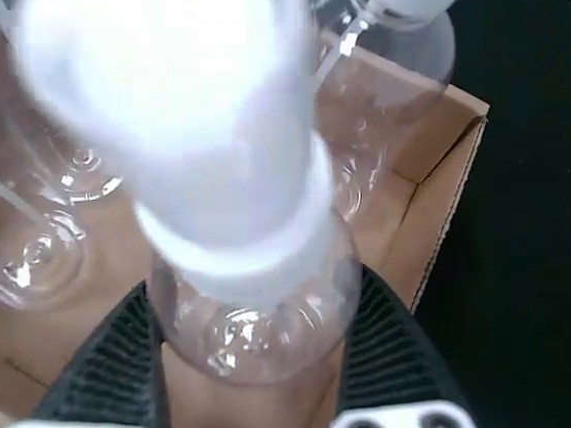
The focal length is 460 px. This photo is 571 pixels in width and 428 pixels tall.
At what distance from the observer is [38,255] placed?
0.167m

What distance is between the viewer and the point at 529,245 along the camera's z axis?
0.596 ft

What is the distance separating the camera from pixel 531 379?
6.39 inches

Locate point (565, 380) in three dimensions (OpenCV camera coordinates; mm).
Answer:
(97, 58, 163)

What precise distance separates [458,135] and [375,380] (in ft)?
0.350

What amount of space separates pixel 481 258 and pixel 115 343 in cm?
13.6

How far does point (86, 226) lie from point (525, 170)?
0.576 feet

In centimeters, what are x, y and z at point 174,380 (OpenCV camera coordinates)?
(-3.7, 5.5, 15.4)

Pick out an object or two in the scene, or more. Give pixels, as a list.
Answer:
- bottle (244,331)

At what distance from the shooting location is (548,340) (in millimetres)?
168

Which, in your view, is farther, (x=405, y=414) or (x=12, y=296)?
(x=12, y=296)

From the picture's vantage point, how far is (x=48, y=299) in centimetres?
16.1

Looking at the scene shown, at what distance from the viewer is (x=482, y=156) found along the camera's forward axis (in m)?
0.196

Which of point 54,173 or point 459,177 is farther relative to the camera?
point 54,173

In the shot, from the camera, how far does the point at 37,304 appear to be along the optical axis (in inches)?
6.30

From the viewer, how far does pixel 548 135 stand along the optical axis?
0.202 meters

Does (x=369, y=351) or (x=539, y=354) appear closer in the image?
(x=369, y=351)
